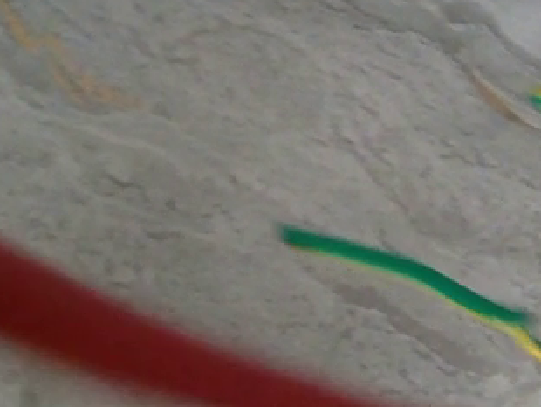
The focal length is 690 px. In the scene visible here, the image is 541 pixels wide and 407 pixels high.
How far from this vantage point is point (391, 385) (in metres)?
0.156

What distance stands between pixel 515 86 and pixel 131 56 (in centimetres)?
8.8

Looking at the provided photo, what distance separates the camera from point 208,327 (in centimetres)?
14.7

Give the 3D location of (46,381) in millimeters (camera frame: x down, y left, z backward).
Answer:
(37, 46, -141)

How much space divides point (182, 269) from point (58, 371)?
0.107 ft

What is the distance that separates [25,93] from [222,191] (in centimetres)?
4.3

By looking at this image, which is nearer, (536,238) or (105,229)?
(105,229)

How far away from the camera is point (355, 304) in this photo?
6.07 inches

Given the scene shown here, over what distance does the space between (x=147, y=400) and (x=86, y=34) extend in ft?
0.249

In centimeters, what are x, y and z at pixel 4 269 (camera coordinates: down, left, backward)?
(1.4, 5.3, -14.0)

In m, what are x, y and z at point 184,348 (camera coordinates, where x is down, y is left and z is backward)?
(0.031, 0.018, -0.146)

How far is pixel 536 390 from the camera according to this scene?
16.3 cm

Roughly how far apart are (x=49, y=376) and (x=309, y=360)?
55mm

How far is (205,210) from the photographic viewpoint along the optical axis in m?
0.148

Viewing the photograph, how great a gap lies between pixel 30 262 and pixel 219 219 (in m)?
0.039

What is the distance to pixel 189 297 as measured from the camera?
0.147m

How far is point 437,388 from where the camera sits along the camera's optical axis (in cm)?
15.8

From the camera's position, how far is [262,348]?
0.491ft

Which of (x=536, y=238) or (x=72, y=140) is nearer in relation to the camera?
(x=72, y=140)

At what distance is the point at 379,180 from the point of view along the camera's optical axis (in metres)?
0.156
